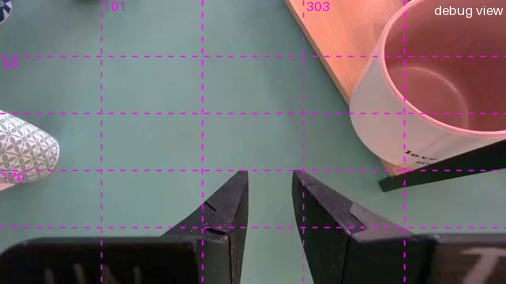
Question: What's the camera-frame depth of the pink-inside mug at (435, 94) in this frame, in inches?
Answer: About 8.5 inches.

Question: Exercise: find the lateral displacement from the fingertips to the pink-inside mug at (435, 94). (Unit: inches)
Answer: Right by 5.7 inches.

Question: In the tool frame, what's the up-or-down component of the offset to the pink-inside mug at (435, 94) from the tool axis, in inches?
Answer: Up by 0.7 inches.

